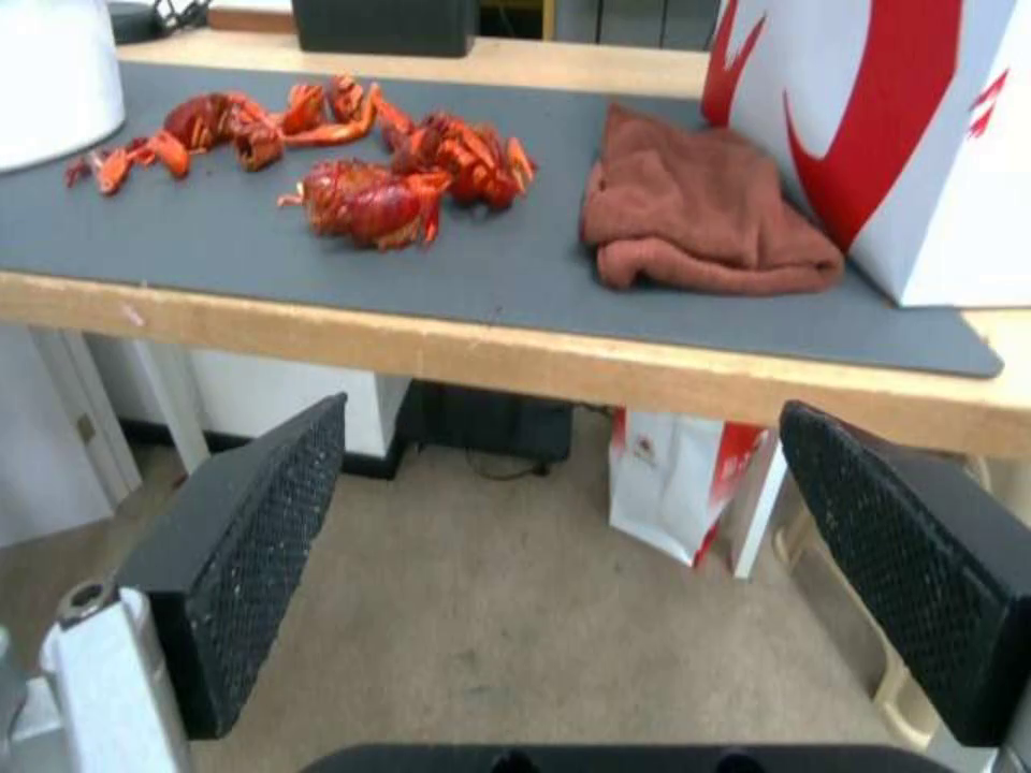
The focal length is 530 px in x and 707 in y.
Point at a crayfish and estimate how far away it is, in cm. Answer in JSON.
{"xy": [374, 205], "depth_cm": 29.4}
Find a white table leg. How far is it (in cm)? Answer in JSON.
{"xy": [162, 368], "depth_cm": 115.4}
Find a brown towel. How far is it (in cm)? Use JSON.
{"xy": [685, 210], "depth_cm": 29.8}
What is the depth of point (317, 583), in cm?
114.0
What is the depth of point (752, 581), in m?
1.139
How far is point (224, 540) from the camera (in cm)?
7.1
